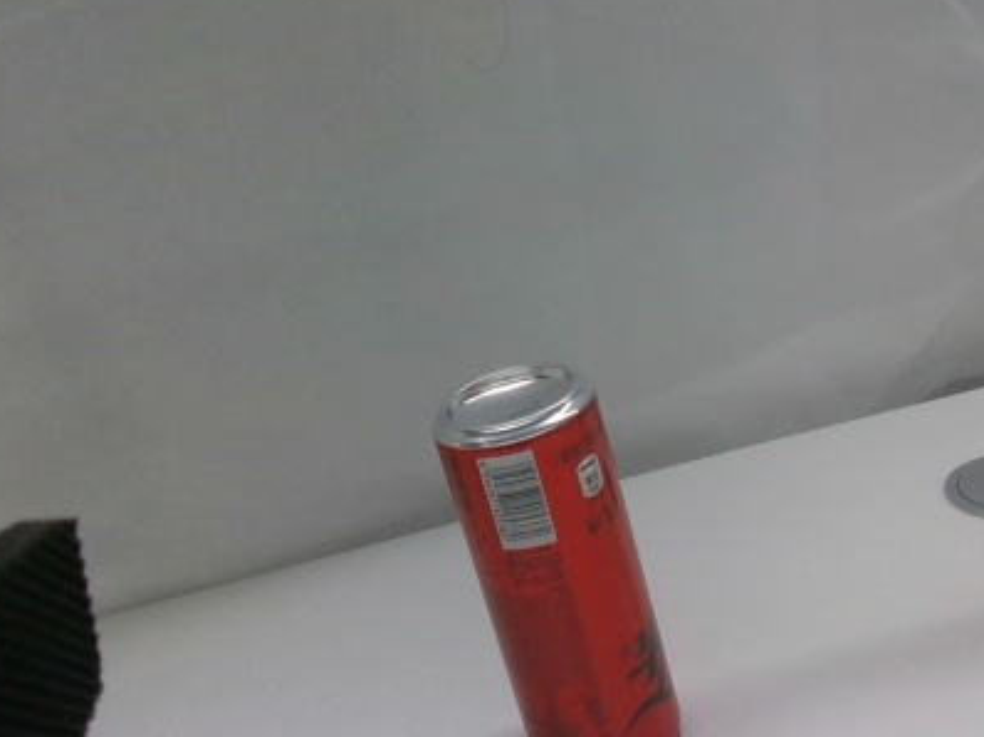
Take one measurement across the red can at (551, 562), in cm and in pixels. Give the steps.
True span ~ 5.1 cm
Endpoints: (480, 582), (632, 540)
Span in the image = sqrt((632 - 480)**2 + (582 - 540)**2) = 158 px
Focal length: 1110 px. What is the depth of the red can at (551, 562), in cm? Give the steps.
Depth = focal length * true span / span in the image = 1110 * 5.1 / 158 = 35.8 cm
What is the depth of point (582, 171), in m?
0.580
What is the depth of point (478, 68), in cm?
55.9
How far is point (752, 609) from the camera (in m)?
0.460
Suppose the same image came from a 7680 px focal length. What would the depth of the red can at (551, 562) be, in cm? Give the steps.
Depth = focal length * true span / span in the image = 7680 * 5.1 / 158 = 247.9 cm
